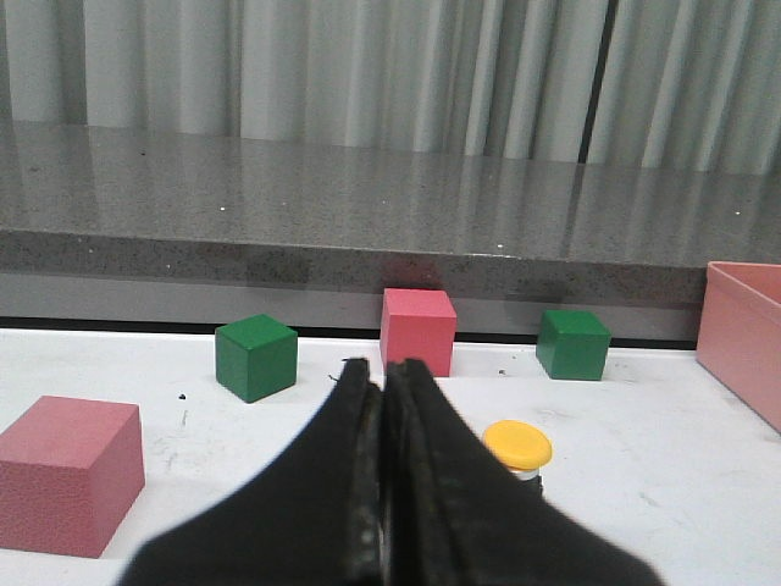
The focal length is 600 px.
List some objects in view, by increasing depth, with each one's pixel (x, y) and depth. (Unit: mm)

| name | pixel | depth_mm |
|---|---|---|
| pink block | [71, 470] | 307 |
| green block | [255, 355] | 466 |
| pink block | [416, 324] | 517 |
| pink box | [740, 336] | 540 |
| green block | [570, 344] | 541 |

